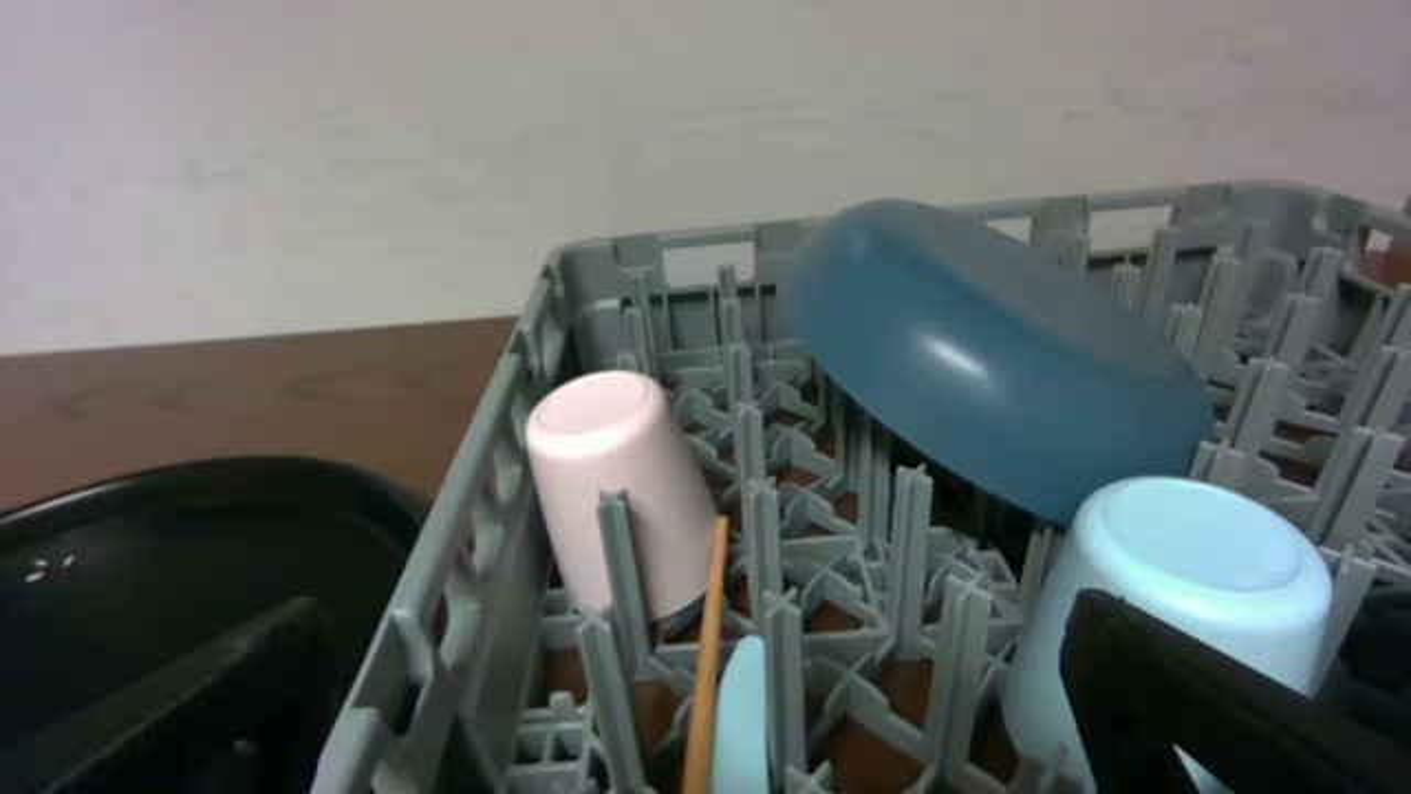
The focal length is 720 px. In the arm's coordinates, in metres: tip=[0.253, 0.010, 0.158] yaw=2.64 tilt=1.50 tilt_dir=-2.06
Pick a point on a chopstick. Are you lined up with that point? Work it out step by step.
Chopstick: at (708, 662)
Where the gripper would land, going straight down: below the picture
Error right in the picture ~ -0.011 m
Error up in the picture ~ 0.107 m
Picture right, in the arm's axes = (cos(yaw), sin(yaw)) = (cos(2.64), sin(2.64)) = (-0.877, 0.481)
Picture up, in the arm's axes = (-sin(yaw), cos(yaw)) = (-0.481, -0.877)
Move = error right * picture right + error up * picture up = -0.011 * (-0.877, 0.481) + 0.107 * (-0.481, -0.877) = (-0.042, -0.099) m
Target = tip + move = (0.253, 0.010) + (-0.042, -0.099) = (0.211, -0.089) m
Length of the move = sqrt((-0.042)**2 + (-0.099)**2) = 0.108 m
Lined up (within 0.02 m)? 0.108 >= 0.02, so no
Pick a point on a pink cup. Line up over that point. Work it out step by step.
Pink cup: at (605, 437)
Where the gripper would land, going straight down: below the picture
Error right in the picture ~ -0.041 m
Error up in the picture ~ 0.154 m
Picture right, in the arm's axes = (cos(yaw), sin(yaw)) = (cos(2.64), sin(2.64)) = (-0.877, 0.481)
Picture up, in the arm's axes = (-sin(yaw), cos(yaw)) = (-0.481, -0.877)
Move = error right * picture right + error up * picture up = -0.041 * (-0.877, 0.481) + 0.154 * (-0.481, -0.877) = (-0.038, -0.155) m
Target = tip + move = (0.253, 0.010) + (-0.038, -0.155) = (0.215, -0.145) m
Length of the move = sqrt((-0.038)**2 + (-0.155)**2) = 0.160 m
Lined up before the move (within 0.02 m)? 0.160 >= 0.02, so no
